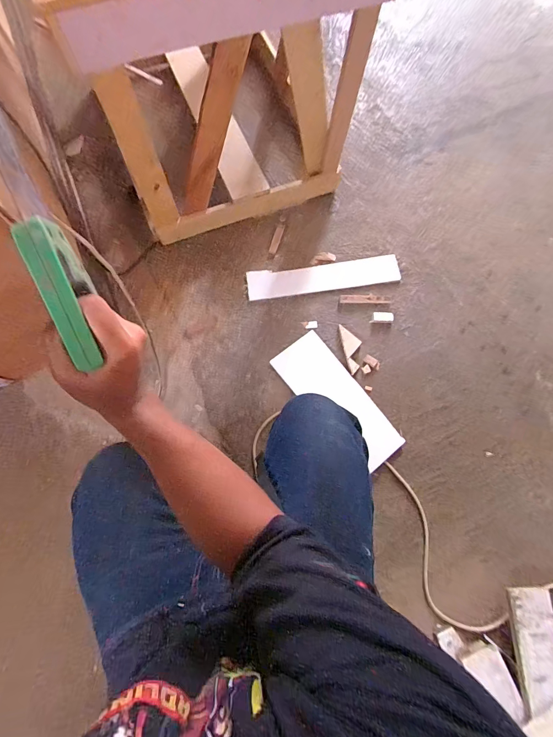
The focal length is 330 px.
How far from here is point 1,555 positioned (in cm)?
82.5

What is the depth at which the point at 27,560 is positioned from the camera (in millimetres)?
820

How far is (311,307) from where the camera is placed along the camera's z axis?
100.1 cm

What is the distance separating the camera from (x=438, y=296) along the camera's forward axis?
1.01 meters

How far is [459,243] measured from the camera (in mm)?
1067

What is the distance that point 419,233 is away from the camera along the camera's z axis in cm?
107.5

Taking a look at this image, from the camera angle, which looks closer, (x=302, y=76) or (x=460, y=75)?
(x=302, y=76)

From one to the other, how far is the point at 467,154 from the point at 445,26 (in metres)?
0.59

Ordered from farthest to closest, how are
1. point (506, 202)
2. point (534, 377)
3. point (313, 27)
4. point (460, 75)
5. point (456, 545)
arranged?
point (460, 75) → point (506, 202) → point (534, 377) → point (456, 545) → point (313, 27)

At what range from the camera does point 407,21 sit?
126.1cm

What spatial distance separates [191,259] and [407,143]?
83.6 centimetres

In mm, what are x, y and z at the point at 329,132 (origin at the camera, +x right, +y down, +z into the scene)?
(140, -623, 883)

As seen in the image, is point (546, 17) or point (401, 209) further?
point (546, 17)

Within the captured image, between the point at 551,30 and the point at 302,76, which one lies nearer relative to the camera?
the point at 302,76

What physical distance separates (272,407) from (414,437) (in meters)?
0.40

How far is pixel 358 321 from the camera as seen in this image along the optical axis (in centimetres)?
98.8

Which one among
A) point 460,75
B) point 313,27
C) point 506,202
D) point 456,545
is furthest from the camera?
point 460,75

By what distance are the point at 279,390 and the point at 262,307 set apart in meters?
0.26

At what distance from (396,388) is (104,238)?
977 millimetres

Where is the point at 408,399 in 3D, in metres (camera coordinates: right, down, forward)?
(0.372, 0.087, 0.936)

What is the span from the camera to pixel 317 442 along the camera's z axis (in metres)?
0.62

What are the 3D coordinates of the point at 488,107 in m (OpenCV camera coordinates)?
(0.723, -0.888, 1.139)

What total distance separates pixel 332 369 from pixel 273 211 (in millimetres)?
531
